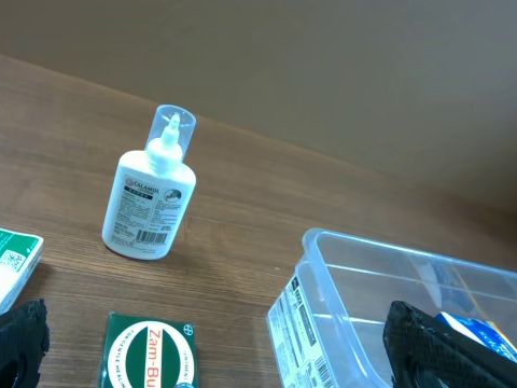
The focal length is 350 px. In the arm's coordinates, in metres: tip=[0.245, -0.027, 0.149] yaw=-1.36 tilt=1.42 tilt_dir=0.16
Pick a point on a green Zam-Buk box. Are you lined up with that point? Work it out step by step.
Green Zam-Buk box: pixel (149, 350)
Spot straight below the gripper: below the image
Offset right in the image ≈ 0.004 m
Offset up in the image ≈ 0.067 m
Image right, in the arm's axes = (cos(yaw), sin(yaw)) = (cos(-1.36), sin(-1.36)) = (0.209, -0.978)
Image up, in the arm's axes = (-sin(yaw), cos(yaw)) = (0.978, 0.209)
Move = offset right × image right + offset up × image up = 0.004 × (0.209, -0.978) + 0.067 × (0.978, 0.209) = (0.066, 0.010) m
Goal = tip + move = (0.245, -0.027) + (0.066, 0.010) = (0.311, -0.017) m
Distance to move = √(0.066² + 0.010²) = 0.067 m
Lined up (within 0.02 m)? 0.067 ≥ 0.02, so no
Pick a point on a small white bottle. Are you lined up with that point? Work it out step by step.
Small white bottle: pixel (154, 184)
Spot straight below the gripper: below the image
Offset right in the image ≈ -0.023 m
Offset up in the image ≈ 0.162 m
Image right, in the arm's axes = (cos(yaw), sin(yaw)) = (cos(-1.36), sin(-1.36)) = (0.209, -0.978)
Image up, in the arm's axes = (-sin(yaw), cos(yaw)) = (0.978, 0.209)
Move = offset right × image right + offset up × image up = -0.023 × (0.209, -0.978) + 0.162 × (0.978, 0.209) = (0.154, 0.056) m
Goal = tip + move = (0.245, -0.027) + (0.154, 0.056) = (0.399, 0.029) m
Distance to move = √(0.154² + 0.056²) = 0.164 m
Lined up (within 0.02 m)? 0.164 ≥ 0.02, so no
